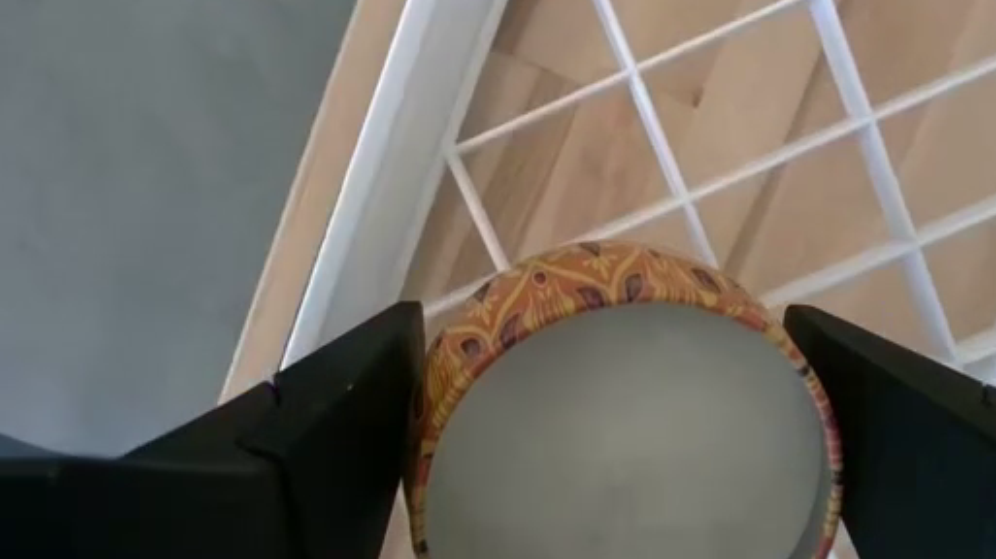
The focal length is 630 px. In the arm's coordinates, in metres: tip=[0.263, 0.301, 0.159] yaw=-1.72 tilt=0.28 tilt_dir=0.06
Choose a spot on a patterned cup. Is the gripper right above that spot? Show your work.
Patterned cup: pixel (626, 410)
Where the gripper would land: (607, 330)
Error right in the picture ≈ 0.001 m
Error up in the picture ≈ -0.002 m
Picture right, in the arm's axes = (cos(yaw), sin(yaw)) = (cos(-1.72), sin(-1.72)) = (-0.149, -0.989)
Picture up, in the arm's axes = (-sin(yaw), cos(yaw)) = (0.989, -0.149)
Move = error right × picture right + error up × picture up = 0.001 × (-0.149, -0.989) + (-0.002) × (0.989, -0.149) = (-0.002, -0.001) m
New position = tip + move = (0.263, 0.301) + (-0.002, -0.001) = (0.261, 0.300) m
Length of the move = √((-0.002)² + (-0.001)²) = 0.002 m
Lined up (within 0.02 m)? 0.002 < 0.02, so yes
